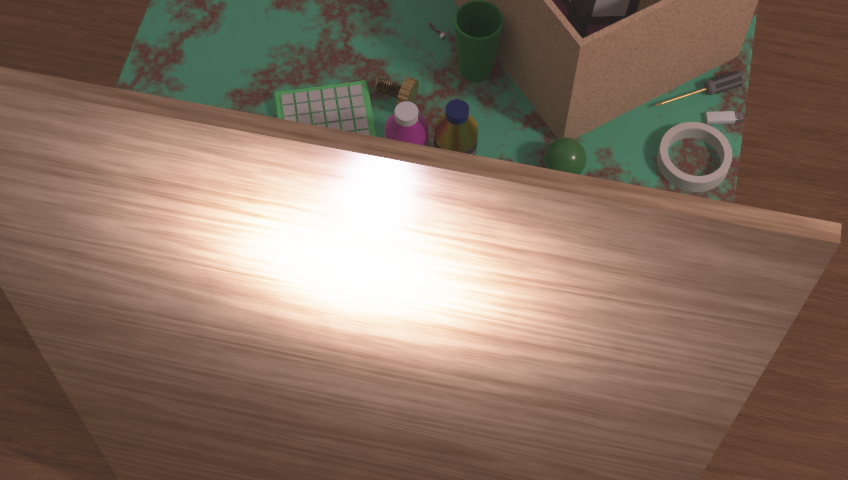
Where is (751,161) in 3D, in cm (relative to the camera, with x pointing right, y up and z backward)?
(69.2, 16.6, -276.7)

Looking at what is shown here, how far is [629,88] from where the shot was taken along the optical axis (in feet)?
5.779

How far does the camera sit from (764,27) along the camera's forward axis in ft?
9.640

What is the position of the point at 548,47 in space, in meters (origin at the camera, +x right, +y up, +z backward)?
(0.160, 0.247, -1.683)

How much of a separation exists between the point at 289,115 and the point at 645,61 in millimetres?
484

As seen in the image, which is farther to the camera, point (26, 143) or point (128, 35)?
point (128, 35)

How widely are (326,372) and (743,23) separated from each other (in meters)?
0.743

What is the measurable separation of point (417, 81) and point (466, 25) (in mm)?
103

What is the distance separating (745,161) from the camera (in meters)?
2.767

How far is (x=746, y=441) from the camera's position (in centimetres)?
246.7

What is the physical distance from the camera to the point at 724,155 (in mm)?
1755

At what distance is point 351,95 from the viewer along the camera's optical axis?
1.806 m

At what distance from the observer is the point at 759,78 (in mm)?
2870

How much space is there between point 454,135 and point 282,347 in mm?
344

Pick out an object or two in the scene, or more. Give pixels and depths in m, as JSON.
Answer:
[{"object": "screwdriver", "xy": [716, 85], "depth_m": 1.814}]

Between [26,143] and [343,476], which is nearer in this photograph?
[26,143]

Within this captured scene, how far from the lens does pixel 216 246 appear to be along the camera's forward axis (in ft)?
4.507
